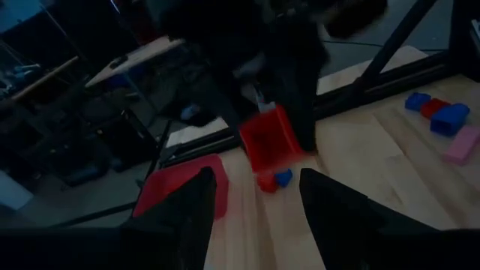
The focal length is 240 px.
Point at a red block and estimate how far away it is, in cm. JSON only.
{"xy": [436, 104], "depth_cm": 43.6}
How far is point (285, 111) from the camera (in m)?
0.146
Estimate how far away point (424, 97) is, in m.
0.462
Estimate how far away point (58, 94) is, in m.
3.163
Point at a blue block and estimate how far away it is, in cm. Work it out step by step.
Location: (448, 119)
Opposite edges: (443, 134), (453, 104)
Size in the image = sqrt((453 - 443)^2 + (134 - 104)^2) = 32 px
Real size ≈ 5.3 cm
Depth = focal length * real size / size in the image = 240 * 5.3 / 32 = 39.8 cm
